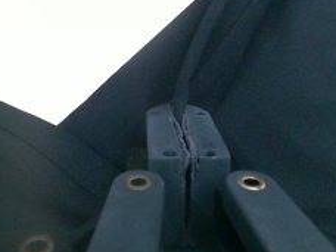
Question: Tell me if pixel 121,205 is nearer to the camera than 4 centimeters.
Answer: no

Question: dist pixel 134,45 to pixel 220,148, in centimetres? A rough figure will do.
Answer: ~7 centimeters

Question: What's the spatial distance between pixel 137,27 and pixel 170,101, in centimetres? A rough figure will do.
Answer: ~5 centimeters

